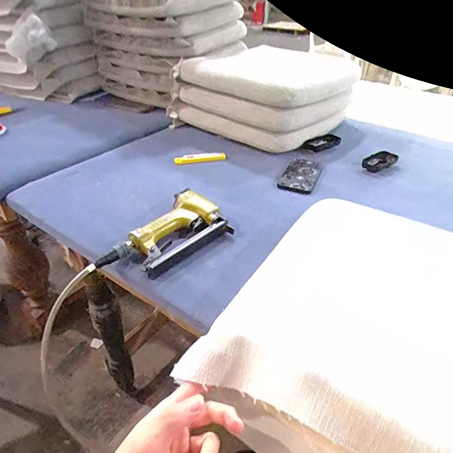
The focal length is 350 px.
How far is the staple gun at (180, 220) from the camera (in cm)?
64.0
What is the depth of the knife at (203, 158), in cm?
91.3
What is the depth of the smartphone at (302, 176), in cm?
84.8
